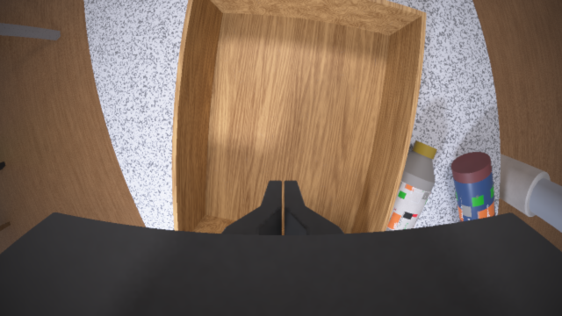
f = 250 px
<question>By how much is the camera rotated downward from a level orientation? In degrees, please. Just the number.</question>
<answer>75</answer>
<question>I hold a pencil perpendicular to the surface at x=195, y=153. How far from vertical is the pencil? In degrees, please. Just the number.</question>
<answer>90</answer>
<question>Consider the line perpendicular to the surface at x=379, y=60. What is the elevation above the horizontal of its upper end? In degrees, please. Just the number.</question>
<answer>90</answer>
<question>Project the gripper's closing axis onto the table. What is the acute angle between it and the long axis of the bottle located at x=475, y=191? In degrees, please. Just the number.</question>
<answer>64</answer>
